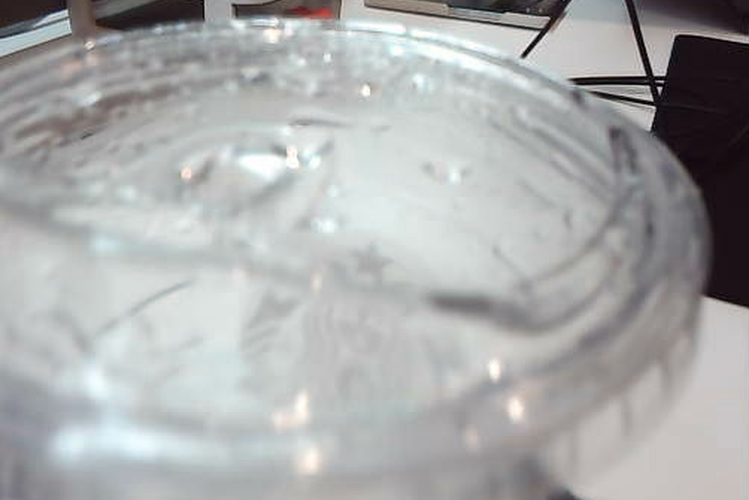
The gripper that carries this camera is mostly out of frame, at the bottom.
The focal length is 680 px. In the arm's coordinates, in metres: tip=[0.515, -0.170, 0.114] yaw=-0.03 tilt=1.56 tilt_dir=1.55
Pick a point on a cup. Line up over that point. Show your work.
Cup: at (282, 282)
Going straight down, the gripper lands: below the image
Offset right in the image ≈ -0.013 m
Offset up in the image ≈ 0.158 m
Image right, in the arm's axes = (cos(yaw), sin(yaw)) = (cos(-0.03), sin(-0.03)) = (1.000, -0.030)
Image up, in the arm's axes = (-sin(yaw), cos(yaw)) = (0.030, 1.000)
Move = offset right * image right + offset up * image up = -0.013 * (1.000, -0.030) + 0.158 * (0.030, 1.000) = (-0.008, 0.158) m
Target = tip + move = (0.515, -0.170) + (-0.008, 0.158) = (0.507, -0.012) m
Distance to move = sqrt((-0.008)^2 + 0.158^2) = 0.158 m
Lined up to begin with (within 0.02 m)? 0.158 >= 0.02, so no
